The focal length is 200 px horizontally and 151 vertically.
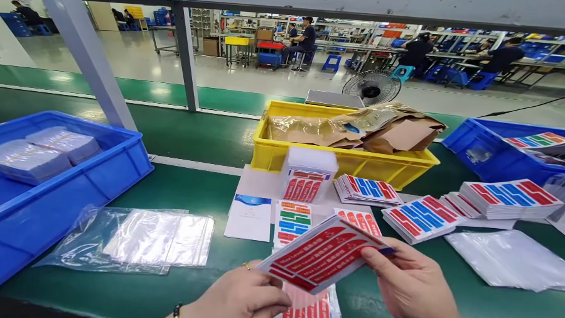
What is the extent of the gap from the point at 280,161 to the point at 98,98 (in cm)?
50.1

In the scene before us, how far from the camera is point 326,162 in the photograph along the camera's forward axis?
50.3 cm

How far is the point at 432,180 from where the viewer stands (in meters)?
1.114

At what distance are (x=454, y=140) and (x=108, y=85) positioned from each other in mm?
1263

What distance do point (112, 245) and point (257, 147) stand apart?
41.5 centimetres

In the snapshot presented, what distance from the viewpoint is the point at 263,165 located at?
616mm

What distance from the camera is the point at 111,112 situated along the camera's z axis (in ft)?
1.341

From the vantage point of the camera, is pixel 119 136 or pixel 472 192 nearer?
pixel 119 136

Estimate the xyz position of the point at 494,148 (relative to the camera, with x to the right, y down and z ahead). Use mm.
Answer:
(723, -58, 821)

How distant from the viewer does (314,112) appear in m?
0.774

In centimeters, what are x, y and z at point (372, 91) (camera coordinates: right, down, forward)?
(57.2, -58.0, 133.4)

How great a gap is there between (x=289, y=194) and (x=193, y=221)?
24.6cm

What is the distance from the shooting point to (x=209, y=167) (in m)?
0.605

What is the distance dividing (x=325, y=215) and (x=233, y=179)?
0.279 meters

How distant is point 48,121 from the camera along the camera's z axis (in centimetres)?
44.8

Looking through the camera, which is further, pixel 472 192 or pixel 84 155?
pixel 472 192

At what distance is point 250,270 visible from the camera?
28.3 centimetres

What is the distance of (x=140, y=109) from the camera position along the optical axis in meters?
0.983

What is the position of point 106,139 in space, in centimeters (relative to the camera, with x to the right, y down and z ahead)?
(-48.5, -6.6, 47.4)

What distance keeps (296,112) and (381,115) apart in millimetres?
283

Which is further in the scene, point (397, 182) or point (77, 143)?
point (397, 182)
